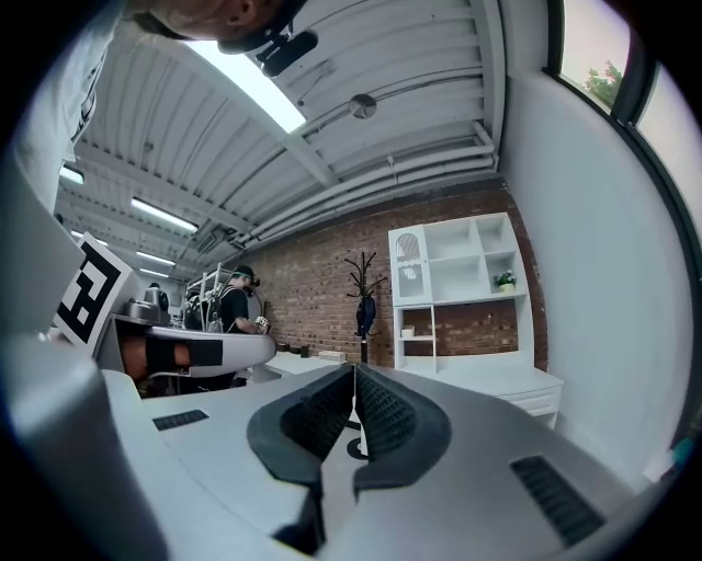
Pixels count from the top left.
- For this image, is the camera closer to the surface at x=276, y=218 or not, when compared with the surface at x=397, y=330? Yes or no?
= no
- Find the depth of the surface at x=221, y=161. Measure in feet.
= 4.8
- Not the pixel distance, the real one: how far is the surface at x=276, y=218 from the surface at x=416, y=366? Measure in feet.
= 8.0
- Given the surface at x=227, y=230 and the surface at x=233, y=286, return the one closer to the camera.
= surface at x=233, y=286
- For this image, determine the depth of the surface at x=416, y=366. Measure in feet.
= 4.1
